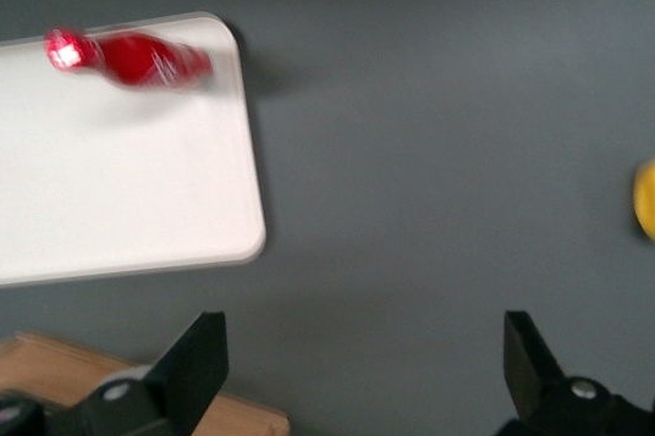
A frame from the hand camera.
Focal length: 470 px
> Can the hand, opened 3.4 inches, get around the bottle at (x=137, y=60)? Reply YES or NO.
YES
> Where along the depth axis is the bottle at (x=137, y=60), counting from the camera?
14.9 inches
